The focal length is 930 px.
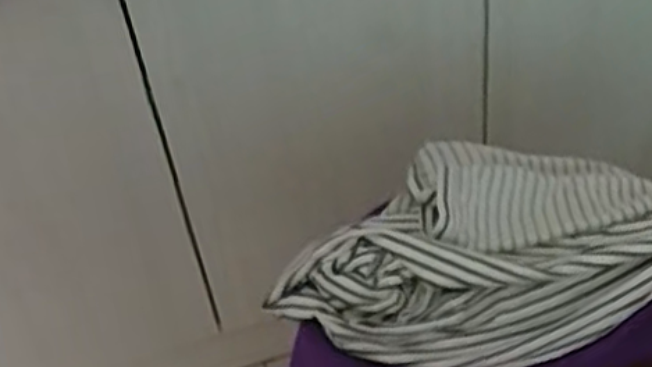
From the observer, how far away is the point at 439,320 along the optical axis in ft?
2.32

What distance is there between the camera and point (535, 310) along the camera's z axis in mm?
710

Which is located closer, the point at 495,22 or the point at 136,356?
the point at 495,22

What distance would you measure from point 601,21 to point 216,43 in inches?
17.81

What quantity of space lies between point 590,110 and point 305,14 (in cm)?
42.1

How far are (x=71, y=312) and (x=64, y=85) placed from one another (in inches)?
16.41

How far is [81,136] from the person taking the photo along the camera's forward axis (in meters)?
0.96

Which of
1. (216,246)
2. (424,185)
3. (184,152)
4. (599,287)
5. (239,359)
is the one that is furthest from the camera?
(239,359)

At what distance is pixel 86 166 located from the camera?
3.314ft

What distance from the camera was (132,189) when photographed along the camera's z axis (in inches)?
41.38

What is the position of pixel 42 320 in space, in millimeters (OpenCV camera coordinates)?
(-359, 174, 1199)

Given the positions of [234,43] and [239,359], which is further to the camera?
[239,359]

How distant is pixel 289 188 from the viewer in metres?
1.13

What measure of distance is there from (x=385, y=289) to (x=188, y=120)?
1.342ft

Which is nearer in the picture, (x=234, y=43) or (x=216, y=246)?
(x=234, y=43)

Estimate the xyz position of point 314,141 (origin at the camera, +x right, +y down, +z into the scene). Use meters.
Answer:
(-0.013, -0.049, 1.092)

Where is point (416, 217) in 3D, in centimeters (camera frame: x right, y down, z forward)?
(7.5, 2.8, 77.0)

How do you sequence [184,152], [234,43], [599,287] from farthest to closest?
[184,152] → [234,43] → [599,287]

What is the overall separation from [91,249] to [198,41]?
1.075 ft

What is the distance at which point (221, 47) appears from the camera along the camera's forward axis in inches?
37.70

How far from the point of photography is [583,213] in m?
0.75

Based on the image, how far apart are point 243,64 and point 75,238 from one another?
30.7cm

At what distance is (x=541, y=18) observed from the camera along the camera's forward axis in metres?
1.04
